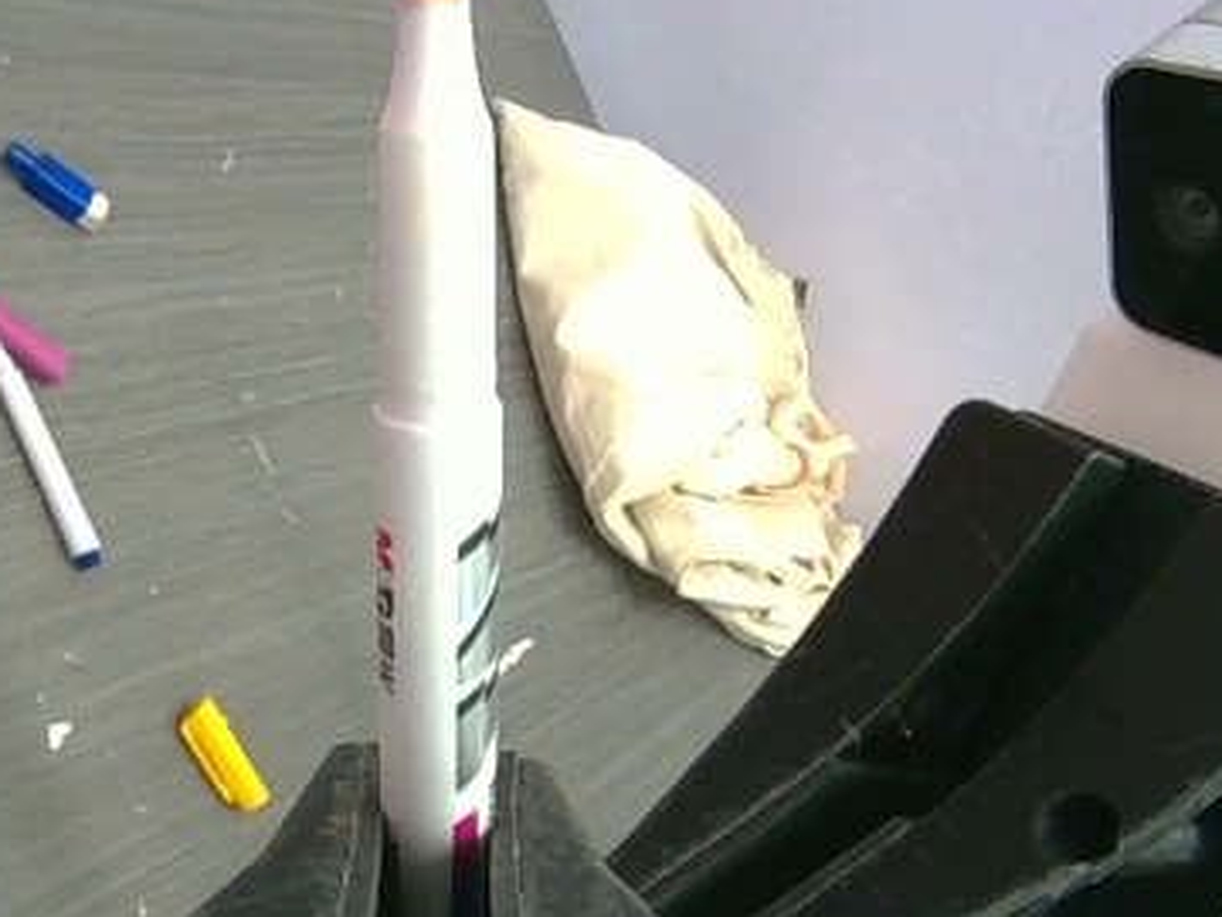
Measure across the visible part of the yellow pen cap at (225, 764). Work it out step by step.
True span ~ 4.1 cm
Edge pixels: (192, 709), (253, 810)
Span in the image = sqrt((253 - 192)**2 + (810 - 709)**2) = 118 px
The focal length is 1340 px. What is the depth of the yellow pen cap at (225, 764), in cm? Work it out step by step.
Depth = focal length * true span / span in the image = 1340 * 4.1 / 118 = 46.6 cm
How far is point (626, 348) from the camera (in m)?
0.673
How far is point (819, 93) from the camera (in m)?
0.787
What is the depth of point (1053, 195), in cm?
73.0
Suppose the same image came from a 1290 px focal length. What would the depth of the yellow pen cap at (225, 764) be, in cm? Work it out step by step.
Depth = focal length * true span / span in the image = 1290 * 4.1 / 118 = 44.8 cm
